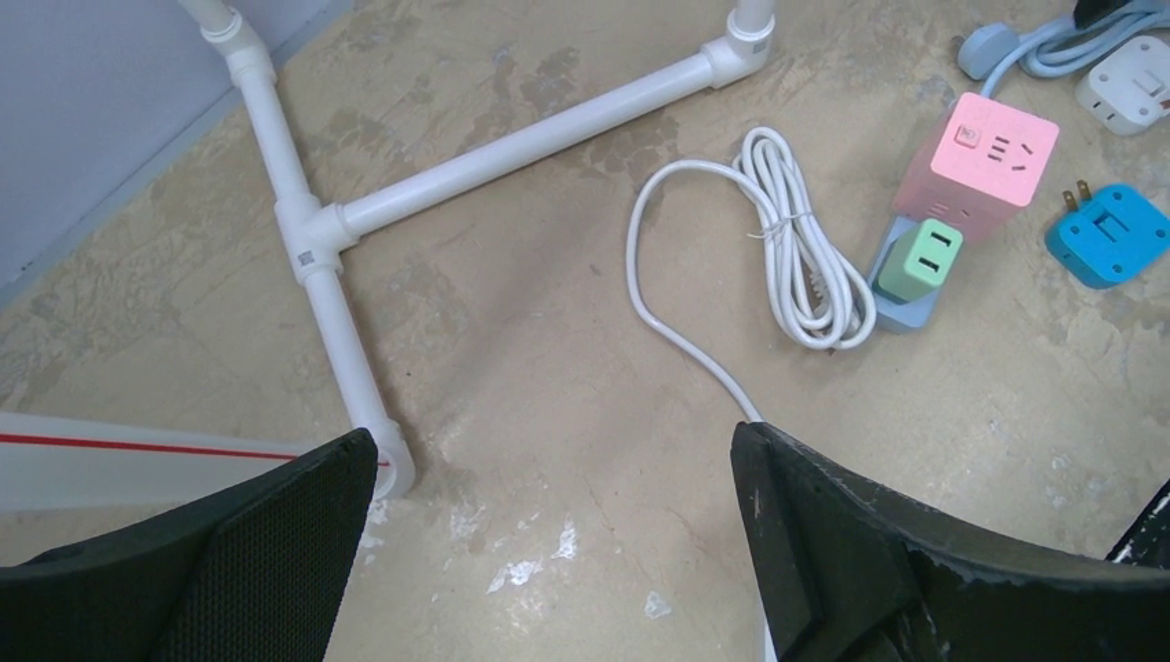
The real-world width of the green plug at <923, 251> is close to 3.7 cm.
